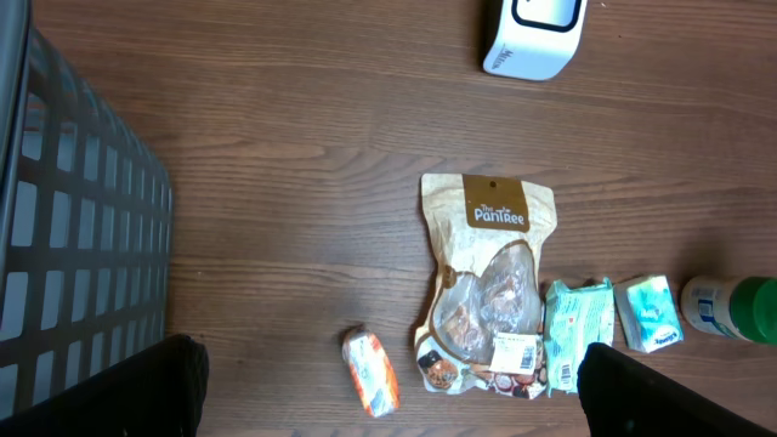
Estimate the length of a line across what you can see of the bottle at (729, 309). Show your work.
Real size ≈ 5.8 cm
Endpoints: (729, 279), (729, 336)
Size in pixels = 336 - 279 = 57 px
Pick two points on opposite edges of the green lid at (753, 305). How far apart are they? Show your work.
Real size ≈ 6.1 cm
Endpoints: (753, 277), (753, 340)
Size in pixels = 340 - 277 = 63 px
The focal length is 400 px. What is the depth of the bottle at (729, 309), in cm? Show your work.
Depth = focal length * real size / size in pixels = 400 * 5.8 / 57 = 40.7 cm
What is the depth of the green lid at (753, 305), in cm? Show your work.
Depth = focal length * real size / size in pixels = 400 * 6.1 / 63 = 38.7 cm
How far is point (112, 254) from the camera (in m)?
0.234
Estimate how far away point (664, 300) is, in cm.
42.6
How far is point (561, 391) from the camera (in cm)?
42.7
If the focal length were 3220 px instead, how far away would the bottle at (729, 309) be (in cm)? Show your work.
Depth = focal length * real size / size in pixels = 3220 * 5.8 / 57 = 327.6 cm
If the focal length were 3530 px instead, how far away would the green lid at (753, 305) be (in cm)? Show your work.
Depth = focal length * real size / size in pixels = 3530 * 6.1 / 63 = 341.8 cm
